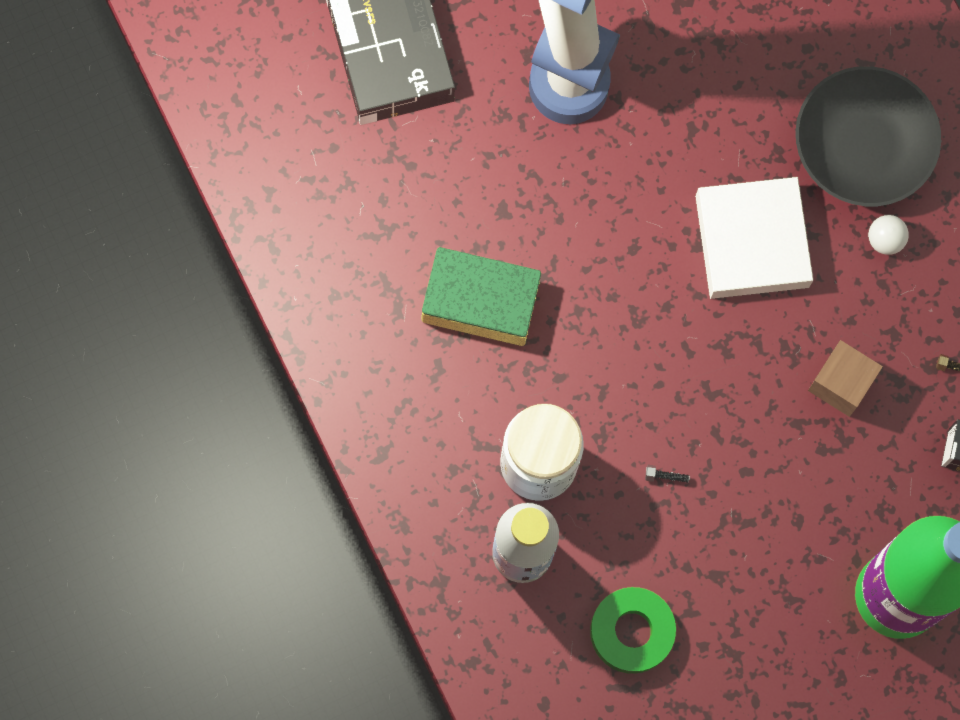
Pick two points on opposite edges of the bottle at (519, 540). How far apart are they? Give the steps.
Actual size: about 5.0 cm
Edges: (496, 533), (554, 552)
Apparent size = sqrt((554 - 496)^2 + (552 - 533)^2) = 61 px
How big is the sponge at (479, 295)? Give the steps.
Actual size: about 9.3 cm
Edges: (428, 283), (533, 308)
Apparent size = sqrt((533 - 428)^2 + (308 - 283)^2) = 108 px
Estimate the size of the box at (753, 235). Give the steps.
Actual size: about 9.8 cm
Edges: (746, 183), (762, 292)
Apparent size = sqrt((762 - 746)^2 + (292 - 183)^2) = 110 px
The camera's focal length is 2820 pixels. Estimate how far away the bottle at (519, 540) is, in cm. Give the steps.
Distance = focal length * actual size / apparent size = 2820 * 5.0 / 61 = 231.1 cm
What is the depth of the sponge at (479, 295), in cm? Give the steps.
Distance = focal length * actual size / apparent size = 2820 * 9.3 / 108 = 242.8 cm
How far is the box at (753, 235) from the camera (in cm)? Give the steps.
Distance = focal length * actual size / apparent size = 2820 * 9.8 / 110 = 251.2 cm
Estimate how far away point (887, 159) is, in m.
2.515
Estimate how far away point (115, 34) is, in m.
3.228
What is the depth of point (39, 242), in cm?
317.2
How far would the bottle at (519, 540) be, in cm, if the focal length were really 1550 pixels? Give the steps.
Distance = focal length * actual size / apparent size = 1550 * 5.0 / 61 = 127.0 cm
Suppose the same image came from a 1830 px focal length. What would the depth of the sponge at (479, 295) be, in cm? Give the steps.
Distance = focal length * actual size / apparent size = 1830 * 9.3 / 108 = 157.6 cm
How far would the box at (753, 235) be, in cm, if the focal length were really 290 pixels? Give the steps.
Distance = focal length * actual size / apparent size = 290 * 9.8 / 110 = 25.8 cm
